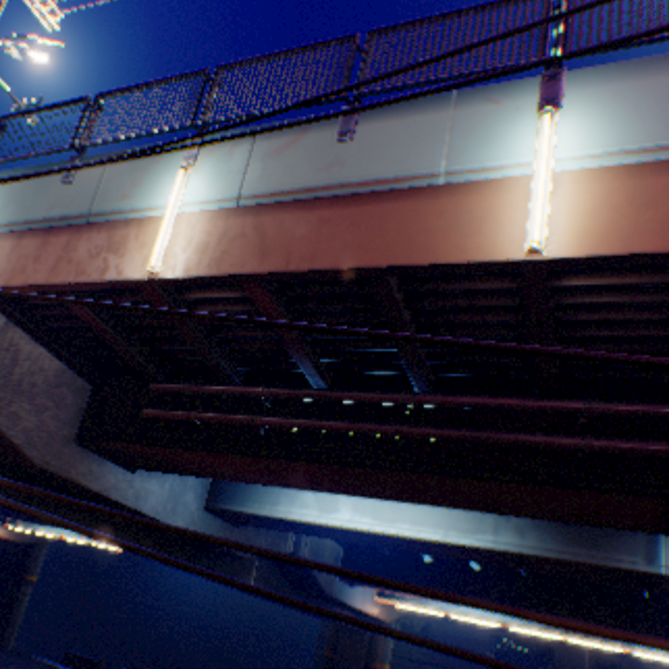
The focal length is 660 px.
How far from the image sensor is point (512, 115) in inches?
334

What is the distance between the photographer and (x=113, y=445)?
1284cm

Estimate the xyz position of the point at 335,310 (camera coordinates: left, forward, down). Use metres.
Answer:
(0.06, 9.66, -0.32)

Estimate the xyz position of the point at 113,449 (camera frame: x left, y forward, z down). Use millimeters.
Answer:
(4656, 13198, 2397)

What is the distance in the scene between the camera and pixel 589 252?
7.34m

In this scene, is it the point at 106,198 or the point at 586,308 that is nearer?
the point at 586,308

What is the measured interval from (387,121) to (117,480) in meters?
9.51

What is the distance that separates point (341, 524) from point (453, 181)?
10044 mm

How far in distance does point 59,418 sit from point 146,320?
3134mm

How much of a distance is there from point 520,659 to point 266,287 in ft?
136

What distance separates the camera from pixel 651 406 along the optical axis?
9447mm

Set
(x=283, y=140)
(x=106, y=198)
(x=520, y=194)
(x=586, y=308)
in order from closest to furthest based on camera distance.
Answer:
(x=520, y=194)
(x=586, y=308)
(x=283, y=140)
(x=106, y=198)

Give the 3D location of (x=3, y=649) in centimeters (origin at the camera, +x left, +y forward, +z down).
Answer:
(2186, 3969, 2067)

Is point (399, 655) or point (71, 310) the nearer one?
point (71, 310)

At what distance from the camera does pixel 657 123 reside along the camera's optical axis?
306 inches

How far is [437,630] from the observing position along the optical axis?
1735 inches

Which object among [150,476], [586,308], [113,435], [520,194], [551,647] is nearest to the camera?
[520,194]

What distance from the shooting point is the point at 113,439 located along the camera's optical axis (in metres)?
12.6

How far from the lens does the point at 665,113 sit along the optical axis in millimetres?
7790

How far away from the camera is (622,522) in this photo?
10683mm

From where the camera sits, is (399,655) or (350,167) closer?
(350,167)

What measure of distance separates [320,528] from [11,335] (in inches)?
361

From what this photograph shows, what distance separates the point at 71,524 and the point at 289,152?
22.6 ft
